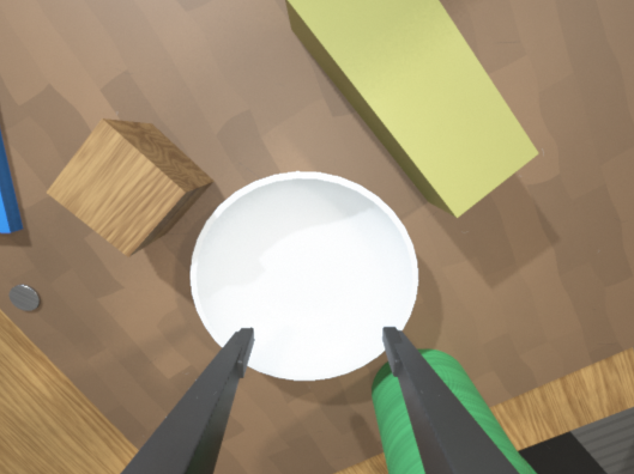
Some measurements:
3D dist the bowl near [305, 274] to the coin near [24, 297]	19 cm.
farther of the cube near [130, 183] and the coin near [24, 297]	The coin.
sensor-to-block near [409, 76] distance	14 cm.
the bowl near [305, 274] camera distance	21 cm.
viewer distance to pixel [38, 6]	17 cm.
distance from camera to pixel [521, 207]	20 cm.
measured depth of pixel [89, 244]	21 cm.
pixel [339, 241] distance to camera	20 cm.
